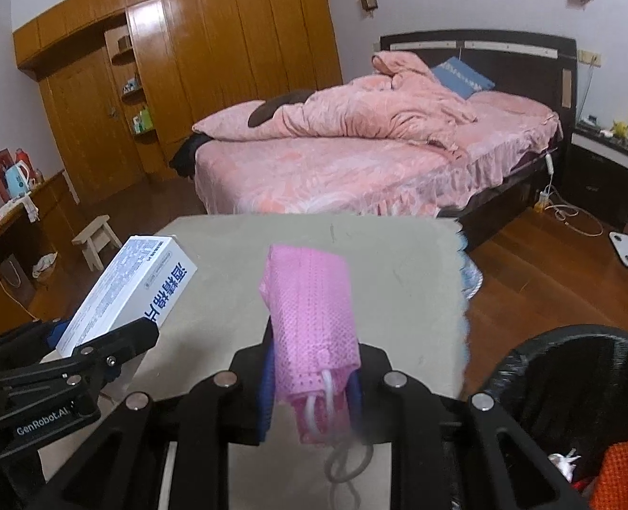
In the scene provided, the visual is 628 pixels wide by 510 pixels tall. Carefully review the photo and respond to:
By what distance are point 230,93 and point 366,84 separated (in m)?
2.02

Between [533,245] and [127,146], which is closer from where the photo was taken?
[533,245]

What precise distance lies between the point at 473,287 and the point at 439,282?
0.19 m

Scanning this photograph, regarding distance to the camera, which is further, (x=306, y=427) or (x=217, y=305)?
(x=217, y=305)

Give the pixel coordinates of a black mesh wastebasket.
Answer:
[546,371]

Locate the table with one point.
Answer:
[404,276]

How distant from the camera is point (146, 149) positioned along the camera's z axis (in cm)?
270.6

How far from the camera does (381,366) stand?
8.5cm

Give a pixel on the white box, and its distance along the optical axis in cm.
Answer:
(128, 290), 13.8 cm

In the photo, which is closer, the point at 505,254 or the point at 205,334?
the point at 205,334

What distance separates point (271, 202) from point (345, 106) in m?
0.56

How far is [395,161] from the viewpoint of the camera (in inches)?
31.60

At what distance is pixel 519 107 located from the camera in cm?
125.8

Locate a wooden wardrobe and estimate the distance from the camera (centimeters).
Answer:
(214, 53), 237.2 centimeters

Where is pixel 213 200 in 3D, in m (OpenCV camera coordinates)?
(-0.422, -0.229, 1.167)

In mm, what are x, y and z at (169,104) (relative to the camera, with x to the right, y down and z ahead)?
(-1476, -1553, 2434)

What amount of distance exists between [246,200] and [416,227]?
1.588 feet

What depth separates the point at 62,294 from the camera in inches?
44.30

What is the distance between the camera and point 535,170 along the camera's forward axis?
1.09m

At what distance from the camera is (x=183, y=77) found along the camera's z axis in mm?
2359

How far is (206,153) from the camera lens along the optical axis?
52.24 inches
